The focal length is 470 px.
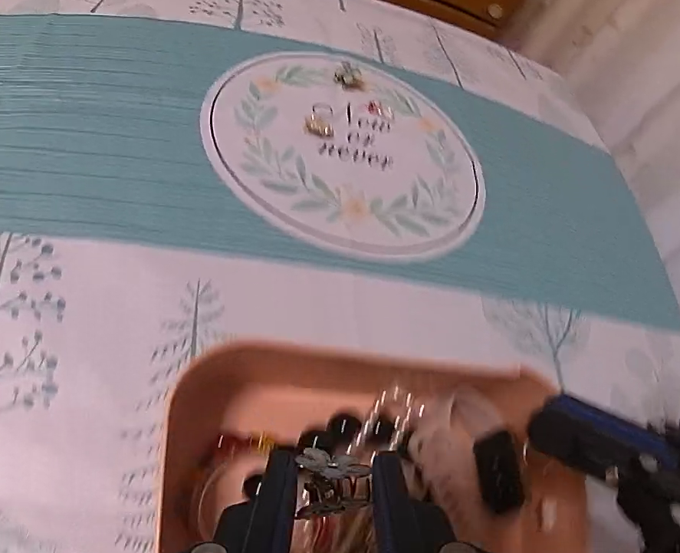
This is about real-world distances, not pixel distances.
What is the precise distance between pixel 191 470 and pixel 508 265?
238mm

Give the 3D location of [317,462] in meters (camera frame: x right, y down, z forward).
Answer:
(-0.007, 0.055, 0.133)

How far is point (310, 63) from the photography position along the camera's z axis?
35.8 centimetres

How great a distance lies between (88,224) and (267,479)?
181 millimetres

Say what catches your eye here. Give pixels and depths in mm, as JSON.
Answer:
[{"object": "pink tray", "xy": [187, 436], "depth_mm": 170}, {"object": "flower brooch", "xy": [328, 468], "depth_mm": 133}]

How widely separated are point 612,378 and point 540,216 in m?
0.138

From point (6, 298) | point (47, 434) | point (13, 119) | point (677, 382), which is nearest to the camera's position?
point (47, 434)

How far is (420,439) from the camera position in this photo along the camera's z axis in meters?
0.185

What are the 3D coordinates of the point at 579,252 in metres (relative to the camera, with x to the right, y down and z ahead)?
(0.194, -0.024, 0.349)

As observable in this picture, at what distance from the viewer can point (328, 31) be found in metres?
0.397

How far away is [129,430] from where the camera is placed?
0.177 m

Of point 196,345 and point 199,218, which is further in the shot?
point 199,218

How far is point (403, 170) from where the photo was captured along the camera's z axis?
1.048 ft

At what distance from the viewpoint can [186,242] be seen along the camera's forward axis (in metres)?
0.233

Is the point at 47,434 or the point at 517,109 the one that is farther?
the point at 517,109

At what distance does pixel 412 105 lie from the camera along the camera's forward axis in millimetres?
370

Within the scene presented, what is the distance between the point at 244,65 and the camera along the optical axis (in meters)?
0.330
